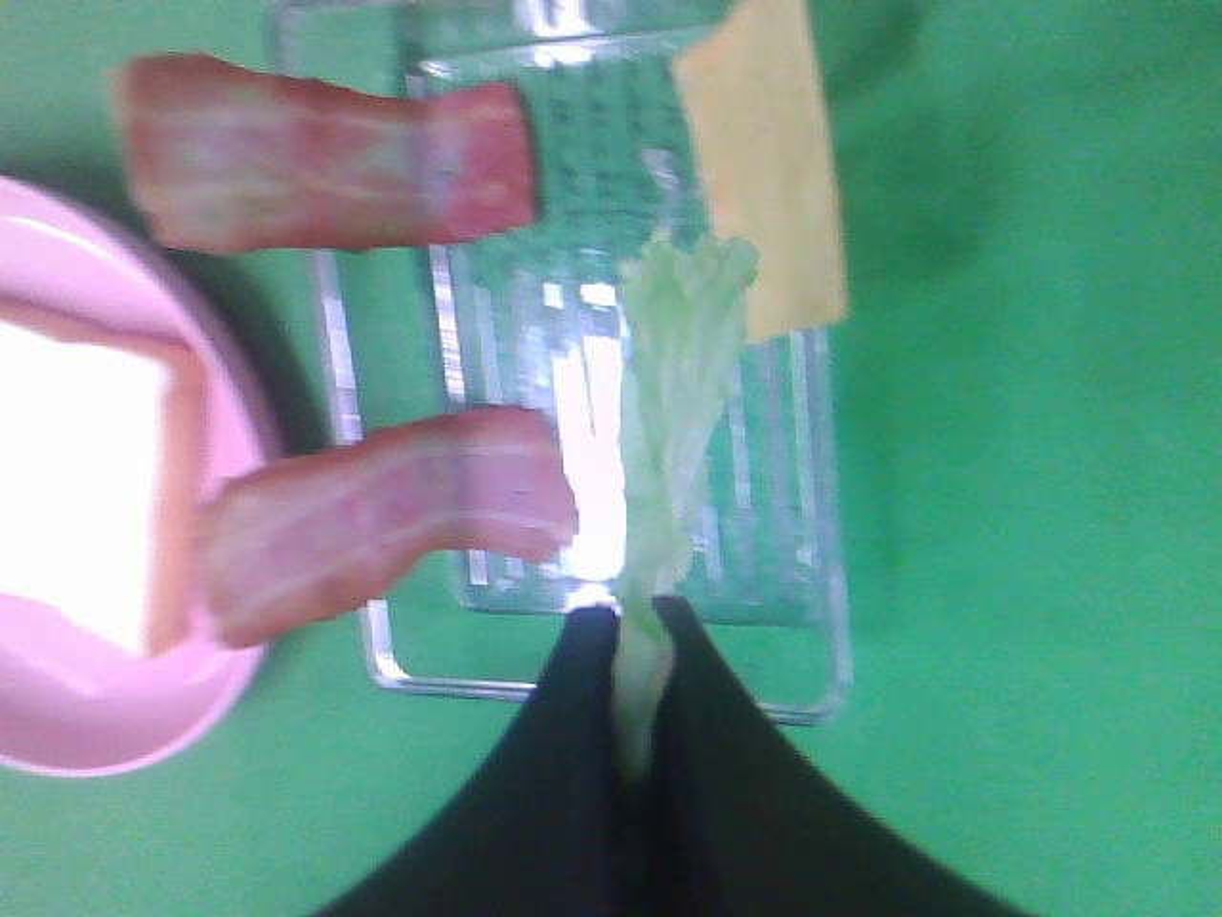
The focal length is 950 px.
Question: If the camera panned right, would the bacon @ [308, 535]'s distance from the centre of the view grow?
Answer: Yes.

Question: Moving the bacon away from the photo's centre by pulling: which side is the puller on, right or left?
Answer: Left.

